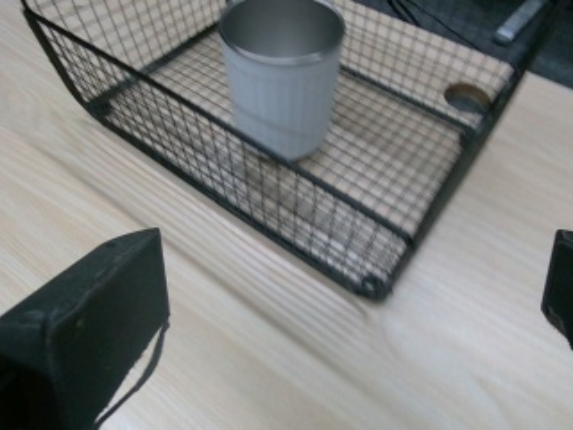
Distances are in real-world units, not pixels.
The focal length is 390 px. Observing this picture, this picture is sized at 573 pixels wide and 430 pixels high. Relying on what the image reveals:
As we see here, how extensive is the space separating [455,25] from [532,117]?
1.492 meters

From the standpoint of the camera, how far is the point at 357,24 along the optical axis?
45.9cm

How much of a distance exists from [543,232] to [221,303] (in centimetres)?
26.1

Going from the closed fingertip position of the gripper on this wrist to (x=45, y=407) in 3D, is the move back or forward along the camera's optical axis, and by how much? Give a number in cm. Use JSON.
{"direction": "back", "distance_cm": 5.4}

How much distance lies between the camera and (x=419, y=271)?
11.24 inches

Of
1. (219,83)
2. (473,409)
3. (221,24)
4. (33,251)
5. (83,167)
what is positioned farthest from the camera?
(219,83)

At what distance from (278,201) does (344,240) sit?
6.2 centimetres

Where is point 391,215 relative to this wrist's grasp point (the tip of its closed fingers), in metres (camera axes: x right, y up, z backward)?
(0.067, 0.006, -0.200)

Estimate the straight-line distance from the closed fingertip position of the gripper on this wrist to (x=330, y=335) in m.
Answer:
0.169

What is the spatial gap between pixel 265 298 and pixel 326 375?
6.6cm

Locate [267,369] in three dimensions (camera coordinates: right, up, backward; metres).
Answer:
(-0.011, -0.100, -0.251)

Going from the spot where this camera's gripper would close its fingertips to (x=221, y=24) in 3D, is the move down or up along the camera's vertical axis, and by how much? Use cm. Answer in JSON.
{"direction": "up", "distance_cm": 13.5}

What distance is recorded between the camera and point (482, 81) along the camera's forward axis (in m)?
0.405

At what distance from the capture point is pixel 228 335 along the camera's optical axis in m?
0.264

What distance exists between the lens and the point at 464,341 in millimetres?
257

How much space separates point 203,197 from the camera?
1.066 feet

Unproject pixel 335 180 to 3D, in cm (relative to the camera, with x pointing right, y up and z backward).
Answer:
(4.3, 3.0, -33.0)

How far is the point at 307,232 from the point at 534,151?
234 millimetres

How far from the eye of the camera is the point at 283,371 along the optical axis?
0.251m

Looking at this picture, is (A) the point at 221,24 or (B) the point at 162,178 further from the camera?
(B) the point at 162,178

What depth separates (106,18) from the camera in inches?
18.13

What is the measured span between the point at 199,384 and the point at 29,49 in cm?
39.7

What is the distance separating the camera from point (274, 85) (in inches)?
10.52

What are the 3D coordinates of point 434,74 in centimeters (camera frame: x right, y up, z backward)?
(16.1, 15.3, -40.9)

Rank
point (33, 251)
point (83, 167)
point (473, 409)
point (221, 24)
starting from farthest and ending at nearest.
1. point (83, 167)
2. point (33, 251)
3. point (221, 24)
4. point (473, 409)

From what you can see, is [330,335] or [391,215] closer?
[330,335]
